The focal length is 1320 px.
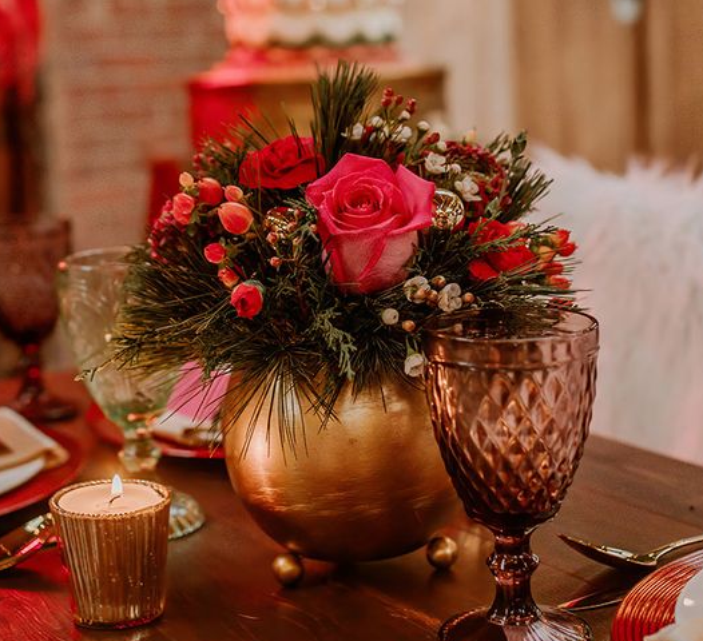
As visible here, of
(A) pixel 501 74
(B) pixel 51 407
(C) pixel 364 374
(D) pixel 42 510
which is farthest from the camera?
(A) pixel 501 74

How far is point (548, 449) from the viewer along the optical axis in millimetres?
723

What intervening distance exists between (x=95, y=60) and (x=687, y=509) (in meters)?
3.40

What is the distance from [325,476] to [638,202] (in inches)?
34.3

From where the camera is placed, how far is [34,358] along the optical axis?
4.57 ft

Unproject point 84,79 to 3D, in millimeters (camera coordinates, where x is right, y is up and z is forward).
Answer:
(-816, 738, 4078)

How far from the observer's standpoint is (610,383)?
1602 mm

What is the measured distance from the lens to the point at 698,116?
13.8ft

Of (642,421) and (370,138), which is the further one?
(642,421)

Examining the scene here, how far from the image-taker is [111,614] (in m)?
0.83

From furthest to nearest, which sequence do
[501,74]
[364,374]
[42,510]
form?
[501,74] > [42,510] > [364,374]

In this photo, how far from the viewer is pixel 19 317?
1338mm

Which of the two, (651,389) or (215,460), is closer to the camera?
(215,460)

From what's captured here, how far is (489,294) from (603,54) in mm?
3580

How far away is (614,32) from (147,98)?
4.91 feet

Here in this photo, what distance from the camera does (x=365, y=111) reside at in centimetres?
92

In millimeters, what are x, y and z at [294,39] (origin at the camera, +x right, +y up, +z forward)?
(-149, 739, 3492)

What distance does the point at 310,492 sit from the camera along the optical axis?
2.77 ft

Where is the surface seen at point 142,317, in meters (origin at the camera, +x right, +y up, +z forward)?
(-0.14, 0.00, 0.91)

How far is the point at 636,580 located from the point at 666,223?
0.77m

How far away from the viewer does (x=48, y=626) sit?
84cm

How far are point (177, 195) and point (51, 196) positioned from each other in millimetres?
3368

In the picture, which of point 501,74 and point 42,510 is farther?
point 501,74
